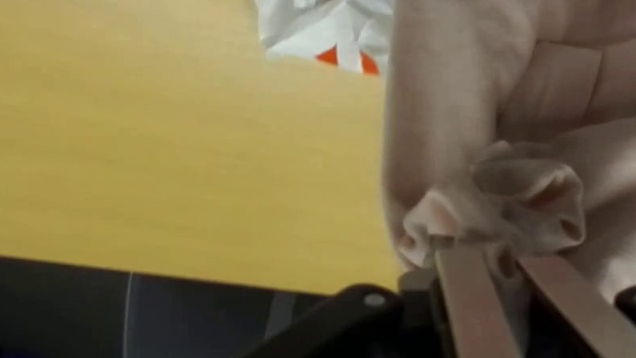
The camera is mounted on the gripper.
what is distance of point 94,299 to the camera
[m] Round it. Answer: Estimated at 3.24 meters.
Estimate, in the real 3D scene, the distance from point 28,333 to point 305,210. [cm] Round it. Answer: 350 centimeters
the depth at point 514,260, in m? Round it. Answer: Around 0.14 meters.
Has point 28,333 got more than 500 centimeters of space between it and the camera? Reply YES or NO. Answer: NO.
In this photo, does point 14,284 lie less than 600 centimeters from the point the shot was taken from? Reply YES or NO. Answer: YES.
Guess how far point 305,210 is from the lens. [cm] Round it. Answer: Its depth is about 83 centimeters.
